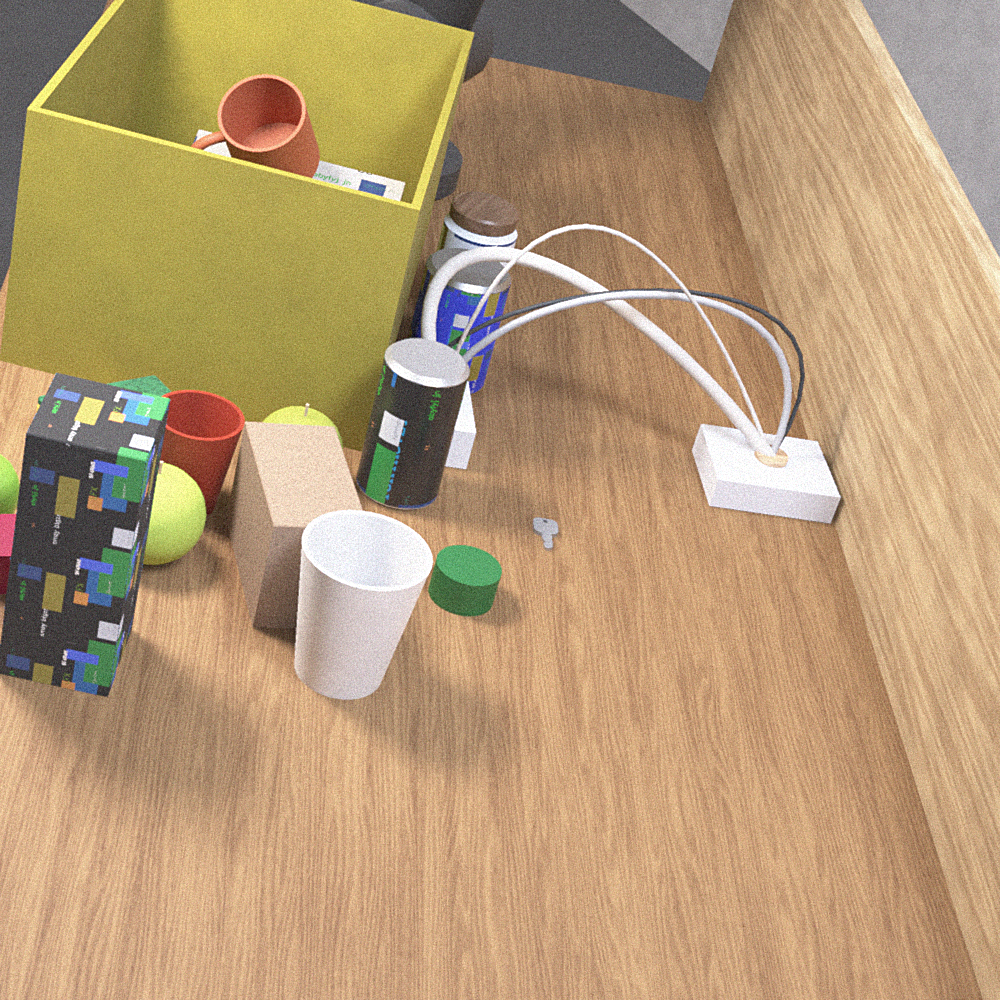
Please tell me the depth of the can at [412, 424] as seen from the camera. 4.9 ft.
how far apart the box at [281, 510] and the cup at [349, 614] 0.3 ft.
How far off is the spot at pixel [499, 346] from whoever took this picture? 5.9 ft.
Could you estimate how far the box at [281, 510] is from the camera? 4.4 ft.
